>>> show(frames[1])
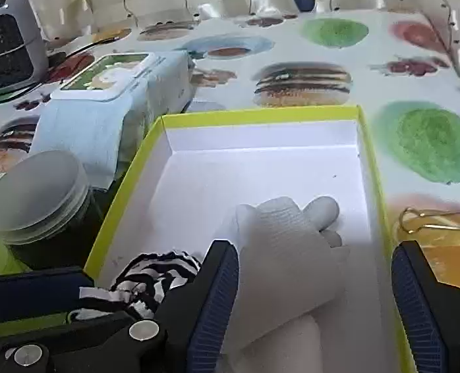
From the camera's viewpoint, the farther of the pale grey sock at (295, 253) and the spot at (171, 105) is the spot at (171, 105).
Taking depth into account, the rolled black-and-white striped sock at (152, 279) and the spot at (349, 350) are 9.5 centimeters apart.
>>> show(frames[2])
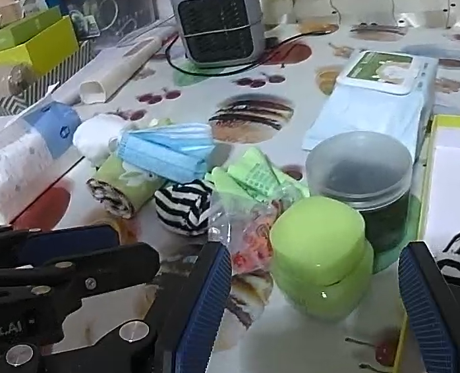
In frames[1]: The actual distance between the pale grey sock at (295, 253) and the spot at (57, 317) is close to 10.5 centimeters.
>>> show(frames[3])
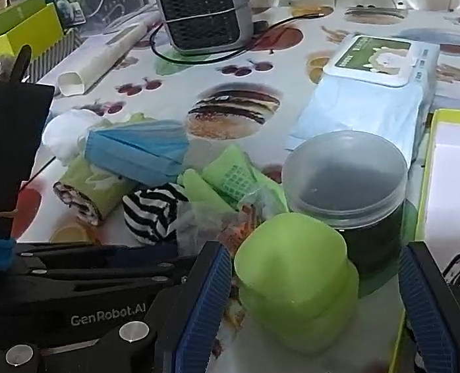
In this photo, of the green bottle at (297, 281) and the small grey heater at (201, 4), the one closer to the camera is the green bottle.
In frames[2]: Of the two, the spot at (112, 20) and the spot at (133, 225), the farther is the spot at (112, 20).
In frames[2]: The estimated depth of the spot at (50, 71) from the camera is 65.9 centimeters.
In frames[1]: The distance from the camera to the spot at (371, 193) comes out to 22.4 centimeters.
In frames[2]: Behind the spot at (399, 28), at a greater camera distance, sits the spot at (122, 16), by 23.7 centimeters.
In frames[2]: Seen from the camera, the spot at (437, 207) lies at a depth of 27.4 centimeters.
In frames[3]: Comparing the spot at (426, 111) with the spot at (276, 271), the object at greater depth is the spot at (426, 111).
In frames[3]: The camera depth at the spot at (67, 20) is 74.2 centimeters.
